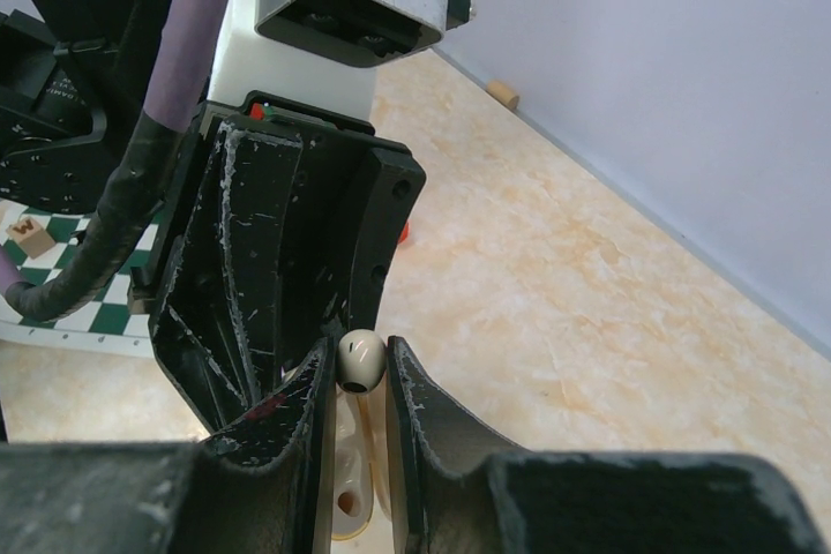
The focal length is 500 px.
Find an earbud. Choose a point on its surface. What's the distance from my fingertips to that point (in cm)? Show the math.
Where the fingertips would meet: at (364, 349), depth ~ 14.9 cm
Earbud: at (361, 345), depth ~ 13.8 cm
Ahead = object depth - fingertip depth = 13.8 - 14.9 = -1.1 cm
Right of the fingertips ~ 0.0 cm
Down from the fingertips ~ -0.3 cm
Distance = sqrt(ahead**2 + right**2 + down**2) = sqrt((-1.1)**2 + 0.0**2 + (-0.3)**2) = 1.1 cm
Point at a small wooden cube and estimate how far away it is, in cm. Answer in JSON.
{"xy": [36, 241], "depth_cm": 55.3}
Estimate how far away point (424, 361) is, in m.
0.49
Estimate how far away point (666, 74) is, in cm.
54.6
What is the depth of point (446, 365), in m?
0.49
